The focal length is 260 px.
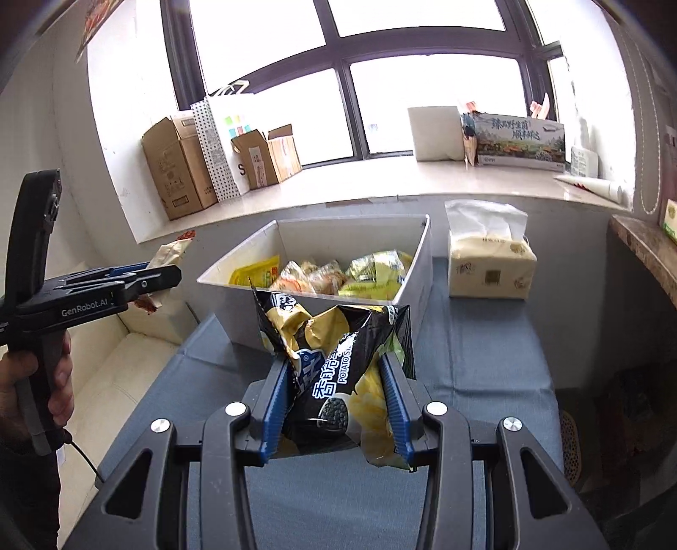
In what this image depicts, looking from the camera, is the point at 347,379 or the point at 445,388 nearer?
the point at 347,379

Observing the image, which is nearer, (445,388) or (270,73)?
(445,388)

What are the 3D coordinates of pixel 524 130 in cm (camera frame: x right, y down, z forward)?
(52.9, -44.9, 46.5)

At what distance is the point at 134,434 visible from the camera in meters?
0.264

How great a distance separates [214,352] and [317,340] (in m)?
0.351

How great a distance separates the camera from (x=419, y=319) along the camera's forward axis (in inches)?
13.12

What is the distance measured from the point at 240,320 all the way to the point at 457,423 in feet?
1.069

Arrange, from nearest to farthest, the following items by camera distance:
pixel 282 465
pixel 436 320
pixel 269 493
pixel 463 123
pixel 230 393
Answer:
pixel 269 493 → pixel 282 465 → pixel 230 393 → pixel 436 320 → pixel 463 123

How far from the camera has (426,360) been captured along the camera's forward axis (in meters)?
0.297

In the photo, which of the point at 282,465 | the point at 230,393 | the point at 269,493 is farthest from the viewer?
the point at 230,393

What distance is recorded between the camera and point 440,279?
0.423m

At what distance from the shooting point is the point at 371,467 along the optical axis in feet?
0.681

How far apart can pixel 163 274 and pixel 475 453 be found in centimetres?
22.5

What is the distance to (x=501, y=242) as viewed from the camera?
1.061ft

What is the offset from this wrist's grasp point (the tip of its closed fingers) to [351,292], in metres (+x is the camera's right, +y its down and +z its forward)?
(0.020, -0.037, 0.185)

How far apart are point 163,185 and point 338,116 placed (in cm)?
73.8

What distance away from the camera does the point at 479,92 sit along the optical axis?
62.9 cm

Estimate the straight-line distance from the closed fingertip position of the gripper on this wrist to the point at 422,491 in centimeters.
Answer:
16.9

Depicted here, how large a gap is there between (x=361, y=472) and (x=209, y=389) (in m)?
0.243

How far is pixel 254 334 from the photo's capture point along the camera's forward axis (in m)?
0.350

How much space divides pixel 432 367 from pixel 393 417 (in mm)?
230

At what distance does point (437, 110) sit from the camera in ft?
1.904

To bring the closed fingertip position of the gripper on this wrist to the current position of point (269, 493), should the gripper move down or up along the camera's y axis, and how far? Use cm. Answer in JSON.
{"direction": "down", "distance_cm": 16.5}

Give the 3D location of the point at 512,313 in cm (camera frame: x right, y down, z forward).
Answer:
(26.2, 3.1, 31.7)

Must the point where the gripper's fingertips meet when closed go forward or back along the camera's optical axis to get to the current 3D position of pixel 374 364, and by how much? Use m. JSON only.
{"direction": "back", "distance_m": 0.021}

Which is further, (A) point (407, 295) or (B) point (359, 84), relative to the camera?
(B) point (359, 84)

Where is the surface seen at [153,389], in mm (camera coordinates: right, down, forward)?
(-304, 164, 339)
